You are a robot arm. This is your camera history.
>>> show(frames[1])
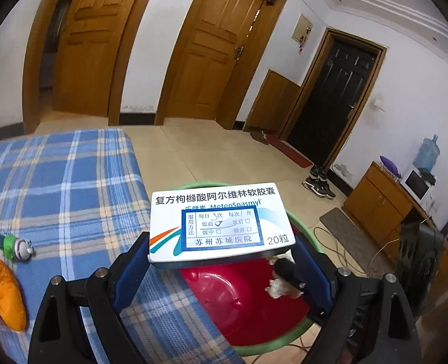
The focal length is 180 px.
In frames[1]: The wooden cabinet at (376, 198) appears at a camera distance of 1.2 metres.
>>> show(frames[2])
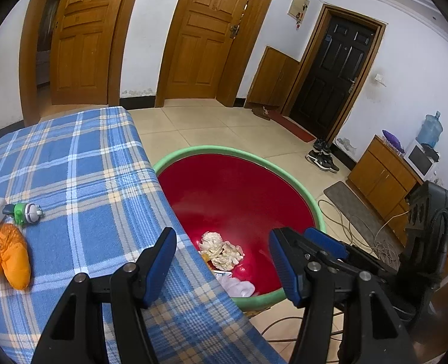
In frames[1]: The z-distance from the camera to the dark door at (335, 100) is 2.0 metres.
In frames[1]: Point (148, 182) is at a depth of 1.0 metres.
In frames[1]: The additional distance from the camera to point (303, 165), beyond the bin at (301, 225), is 1.9 metres.
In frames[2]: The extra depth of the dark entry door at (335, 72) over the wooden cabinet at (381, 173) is 0.6 metres.
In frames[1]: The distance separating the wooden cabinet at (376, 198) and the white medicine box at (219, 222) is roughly 1.8 metres.
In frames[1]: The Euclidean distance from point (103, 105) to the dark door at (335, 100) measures 2.8 metres.
